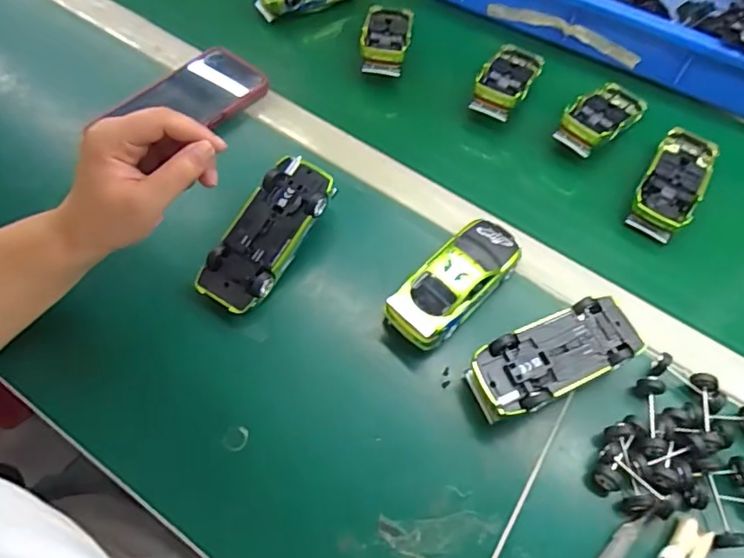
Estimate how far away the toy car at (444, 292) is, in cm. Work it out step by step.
Opposite edges: (401, 335), (506, 230)
Real size ≈ 12.1 cm
Apparent size = √((506 − 401)² + (335 − 230)²) = 148 px
Focal length ≈ 550 px
Distance from the camera = focal length × real size ÷ apparent size = 550 × 12.1 ÷ 148 = 45.0 cm
